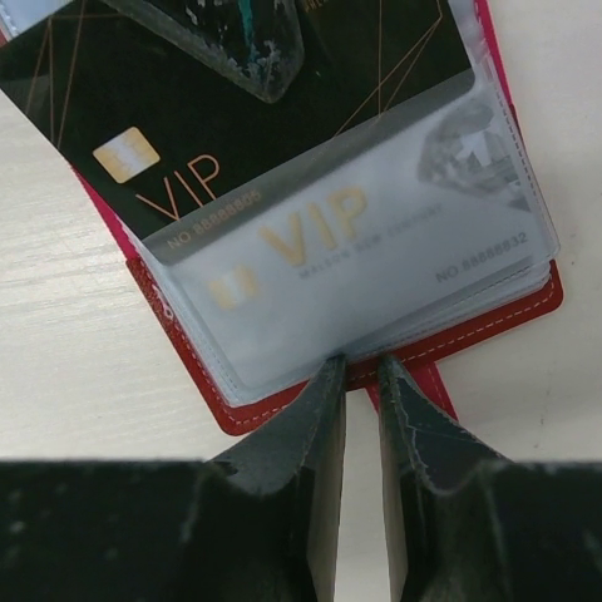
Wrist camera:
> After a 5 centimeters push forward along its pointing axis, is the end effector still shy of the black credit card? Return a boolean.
false
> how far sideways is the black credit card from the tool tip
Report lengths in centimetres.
4.1 centimeters left
